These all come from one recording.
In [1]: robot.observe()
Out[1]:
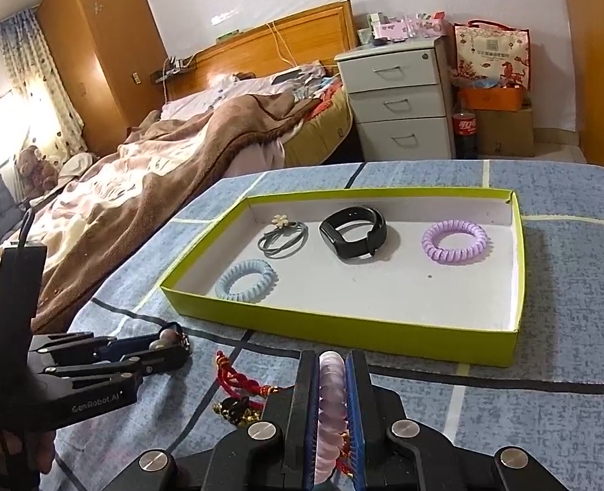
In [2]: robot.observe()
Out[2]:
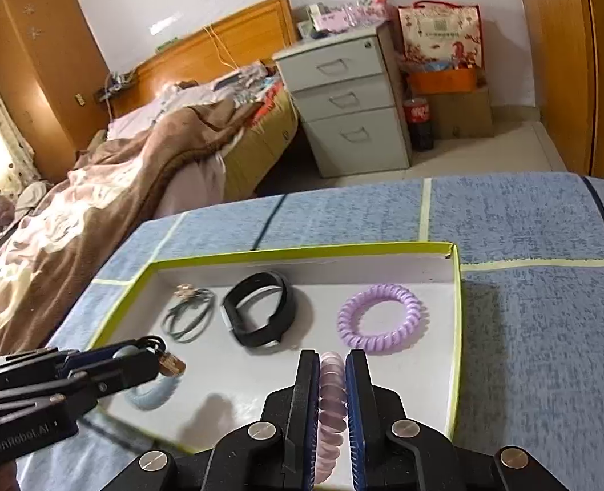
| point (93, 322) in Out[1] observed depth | 33.2 cm |
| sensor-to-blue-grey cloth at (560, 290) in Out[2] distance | 17.6 cm |
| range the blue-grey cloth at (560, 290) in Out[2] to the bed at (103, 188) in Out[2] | 125.8 cm |
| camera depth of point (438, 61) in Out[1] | 111.9 cm |
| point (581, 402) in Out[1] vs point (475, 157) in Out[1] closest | point (581, 402) in Out[1] |
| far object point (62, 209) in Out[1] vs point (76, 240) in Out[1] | point (62, 209) in Out[1] |
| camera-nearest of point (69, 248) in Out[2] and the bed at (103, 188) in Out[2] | point (69, 248) in Out[2] |
